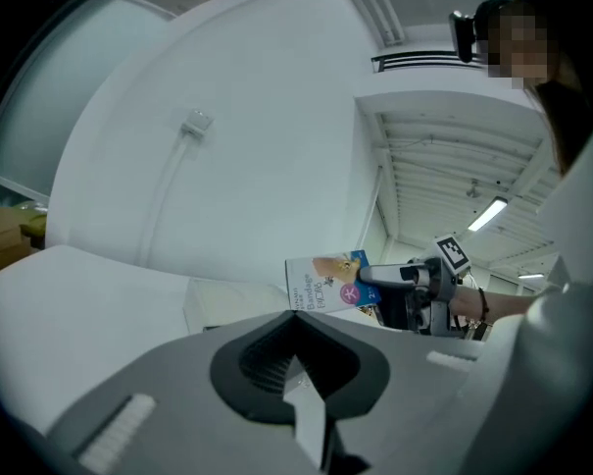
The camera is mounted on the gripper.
The carton located at (332, 281) appears at a camera distance of 0.216 m.
From the camera's viewpoint, the closer of the spot at (219, 279) and the open box located at (234, 302) is the open box located at (234, 302).
Between the spot at (250, 294) and the spot at (318, 198), the one lying at greater depth is the spot at (318, 198).
The distance from the camera to the spot at (357, 236) is 1.795 m.
Looking through the camera, the spot at (291, 125) is about 0.659 m away.
